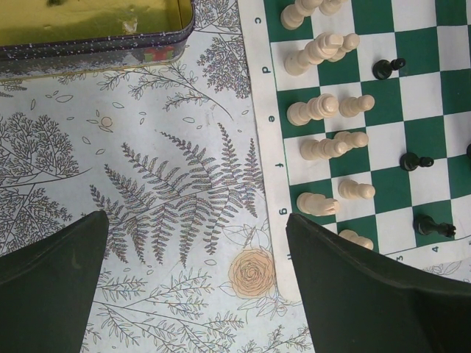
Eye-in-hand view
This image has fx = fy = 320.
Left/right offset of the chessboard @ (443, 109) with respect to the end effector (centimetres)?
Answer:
I'd say 21.0 cm to the right.
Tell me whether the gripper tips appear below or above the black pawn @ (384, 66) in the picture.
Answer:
The gripper tips appear below the black pawn @ (384, 66) in the picture.
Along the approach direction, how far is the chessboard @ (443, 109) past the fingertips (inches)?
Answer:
About 5.5 in, forward only.
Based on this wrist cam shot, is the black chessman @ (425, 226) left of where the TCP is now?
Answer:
No
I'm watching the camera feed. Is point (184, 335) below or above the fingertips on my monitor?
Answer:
In the picture, point (184, 335) is below the fingertips.
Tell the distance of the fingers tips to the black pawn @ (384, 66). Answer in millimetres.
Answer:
Looks like 211 mm.
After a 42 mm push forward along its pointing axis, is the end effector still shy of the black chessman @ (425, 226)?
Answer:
Yes
